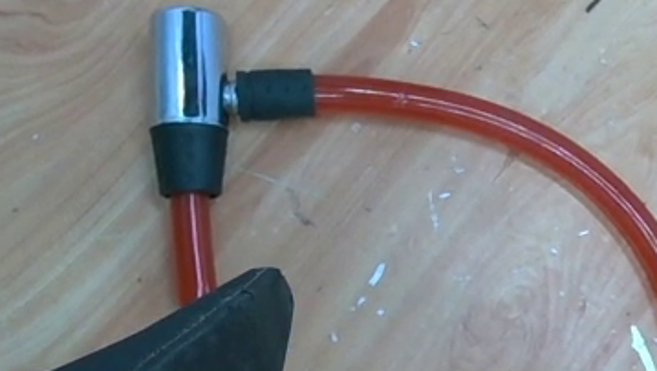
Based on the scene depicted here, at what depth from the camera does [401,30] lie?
0.303 meters

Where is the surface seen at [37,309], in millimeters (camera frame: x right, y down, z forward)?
(-91, 41, 275)

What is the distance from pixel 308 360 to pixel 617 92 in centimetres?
15.7

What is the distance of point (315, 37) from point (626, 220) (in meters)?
0.133

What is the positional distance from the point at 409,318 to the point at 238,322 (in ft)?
0.485

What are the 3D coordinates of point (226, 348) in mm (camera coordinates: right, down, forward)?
(-16, 27, 133)

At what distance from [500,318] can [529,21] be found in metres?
0.117

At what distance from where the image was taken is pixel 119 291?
277mm

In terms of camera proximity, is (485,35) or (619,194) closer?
(619,194)

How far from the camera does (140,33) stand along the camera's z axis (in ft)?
0.980

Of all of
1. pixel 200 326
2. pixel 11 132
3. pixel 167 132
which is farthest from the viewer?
pixel 11 132

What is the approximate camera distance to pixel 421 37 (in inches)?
11.91

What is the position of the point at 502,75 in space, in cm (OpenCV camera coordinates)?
(6.7, -4.2, 30.0)

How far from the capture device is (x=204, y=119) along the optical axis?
269mm

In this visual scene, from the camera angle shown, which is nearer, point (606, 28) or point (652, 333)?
point (652, 333)

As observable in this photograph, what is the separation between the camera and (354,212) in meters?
0.286

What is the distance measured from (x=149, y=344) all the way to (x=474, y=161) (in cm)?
19.2

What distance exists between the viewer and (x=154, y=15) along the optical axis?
0.920ft

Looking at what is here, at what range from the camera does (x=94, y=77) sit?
295 millimetres

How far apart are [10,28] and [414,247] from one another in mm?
154

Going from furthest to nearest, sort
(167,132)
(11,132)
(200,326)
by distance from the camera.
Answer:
(11,132), (167,132), (200,326)

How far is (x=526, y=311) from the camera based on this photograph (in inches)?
10.96

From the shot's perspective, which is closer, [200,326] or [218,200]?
[200,326]
